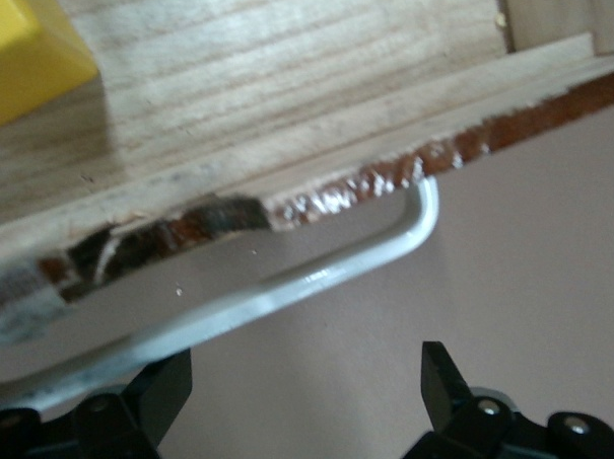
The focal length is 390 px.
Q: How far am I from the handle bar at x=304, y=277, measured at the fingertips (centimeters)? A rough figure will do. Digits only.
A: 5
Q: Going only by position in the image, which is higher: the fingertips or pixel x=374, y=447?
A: the fingertips
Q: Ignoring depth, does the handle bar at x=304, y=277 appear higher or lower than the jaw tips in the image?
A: higher
